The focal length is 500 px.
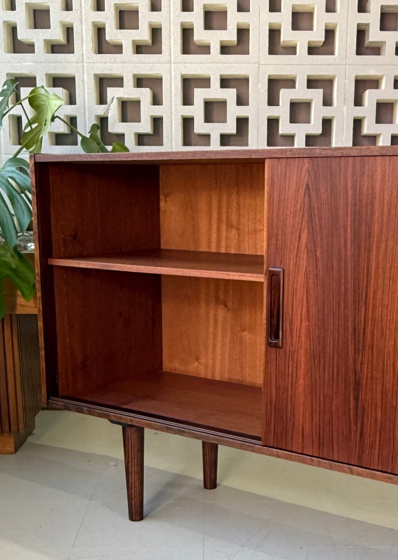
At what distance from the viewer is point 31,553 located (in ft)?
4.08

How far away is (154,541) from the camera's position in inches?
50.5

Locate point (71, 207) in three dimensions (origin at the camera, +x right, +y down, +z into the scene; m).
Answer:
(-0.33, -0.19, 1.31)

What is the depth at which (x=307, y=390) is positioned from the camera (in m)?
1.01

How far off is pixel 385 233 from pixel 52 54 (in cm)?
144

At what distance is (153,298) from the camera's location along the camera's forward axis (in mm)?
1552

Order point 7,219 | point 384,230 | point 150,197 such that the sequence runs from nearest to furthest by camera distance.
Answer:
point 384,230 < point 7,219 < point 150,197

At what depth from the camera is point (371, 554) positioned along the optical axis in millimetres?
1246

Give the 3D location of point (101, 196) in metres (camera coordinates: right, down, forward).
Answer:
(-0.27, -0.23, 1.39)

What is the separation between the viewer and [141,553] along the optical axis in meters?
1.24

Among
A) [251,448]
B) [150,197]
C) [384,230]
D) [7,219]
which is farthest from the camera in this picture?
[150,197]

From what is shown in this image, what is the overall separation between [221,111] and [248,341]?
34.7 inches

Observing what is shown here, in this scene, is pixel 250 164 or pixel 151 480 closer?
pixel 250 164

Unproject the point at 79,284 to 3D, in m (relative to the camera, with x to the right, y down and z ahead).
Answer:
(-0.32, 0.01, 1.35)

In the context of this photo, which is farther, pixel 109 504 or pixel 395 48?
pixel 395 48

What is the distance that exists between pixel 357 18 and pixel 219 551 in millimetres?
1686

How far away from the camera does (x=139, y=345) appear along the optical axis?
1516 millimetres

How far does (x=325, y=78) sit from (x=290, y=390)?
122 cm

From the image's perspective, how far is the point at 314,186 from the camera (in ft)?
3.12

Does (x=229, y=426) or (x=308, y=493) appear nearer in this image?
(x=229, y=426)

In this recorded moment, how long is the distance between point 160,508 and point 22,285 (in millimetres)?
746

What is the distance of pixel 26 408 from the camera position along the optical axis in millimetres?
1745

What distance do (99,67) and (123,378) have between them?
1.11m
